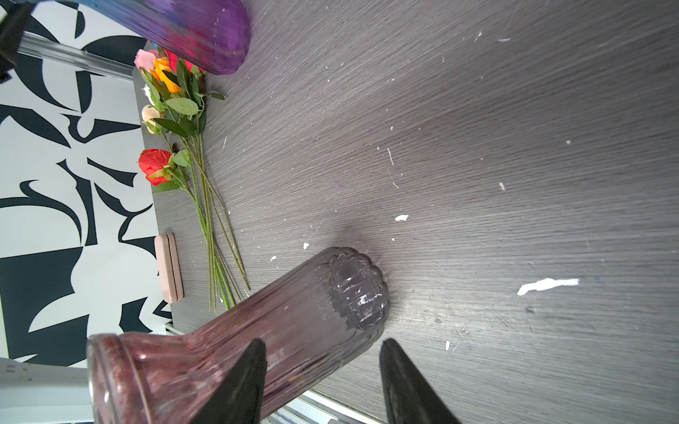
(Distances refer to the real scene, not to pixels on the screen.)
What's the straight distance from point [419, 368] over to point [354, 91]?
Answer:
Around 0.273 meters
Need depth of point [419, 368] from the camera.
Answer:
Around 0.237 meters
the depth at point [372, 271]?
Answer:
Around 0.246 meters
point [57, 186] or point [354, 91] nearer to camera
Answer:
Point [354, 91]
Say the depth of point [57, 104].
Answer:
Around 0.595 meters
